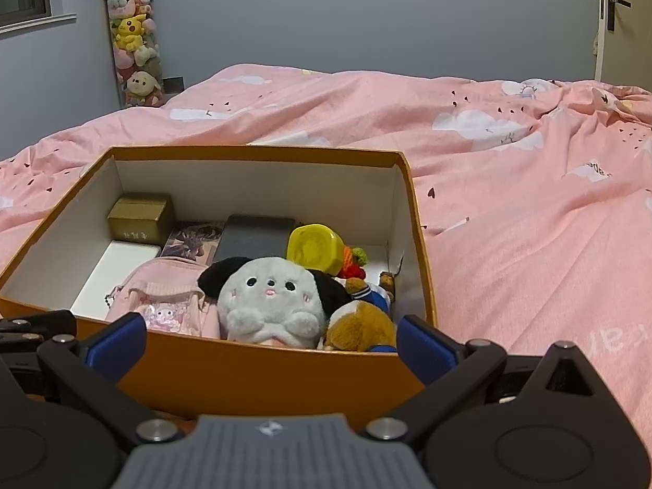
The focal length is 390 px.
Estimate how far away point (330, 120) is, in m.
0.628
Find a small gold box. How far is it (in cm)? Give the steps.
Location: (142, 217)
Edge pixels: (109, 212), (175, 222)
Apparent span = √((175 − 109)² + (222 − 212)²) = 67 px
Real span ≈ 7.1 cm
Depth = focal length × real span / apparent span = 390 × 7.1 / 67 = 41.3 cm
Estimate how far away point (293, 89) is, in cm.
78.3
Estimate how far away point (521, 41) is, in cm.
155.3
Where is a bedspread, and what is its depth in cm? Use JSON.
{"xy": [591, 276], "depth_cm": 19.7}
